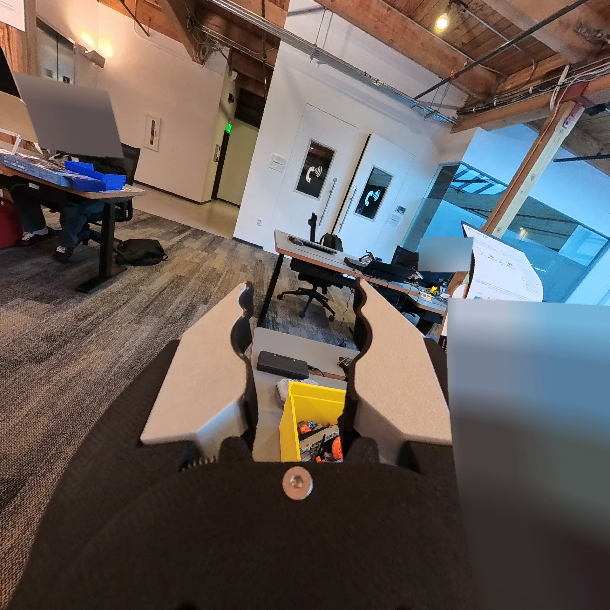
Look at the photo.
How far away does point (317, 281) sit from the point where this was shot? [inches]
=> 108.5 in
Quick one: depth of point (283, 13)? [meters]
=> 3.854 m
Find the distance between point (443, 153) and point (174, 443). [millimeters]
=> 5627 mm
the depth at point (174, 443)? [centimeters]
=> 6.1 cm
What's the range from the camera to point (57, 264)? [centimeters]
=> 201.3 cm
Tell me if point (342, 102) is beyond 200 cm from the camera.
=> Yep
